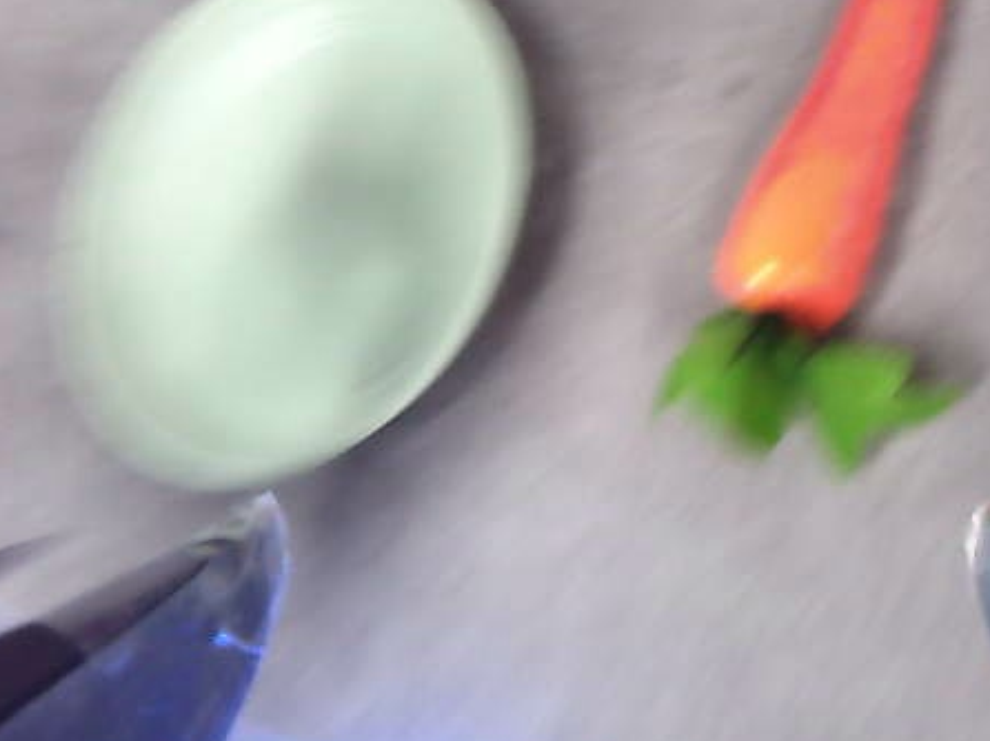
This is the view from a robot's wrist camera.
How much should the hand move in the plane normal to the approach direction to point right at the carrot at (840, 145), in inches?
2.4 right, 0.8 up

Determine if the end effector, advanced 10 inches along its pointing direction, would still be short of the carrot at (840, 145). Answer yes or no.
No.

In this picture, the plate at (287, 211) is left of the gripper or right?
left

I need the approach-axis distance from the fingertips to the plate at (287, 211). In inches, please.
10.6

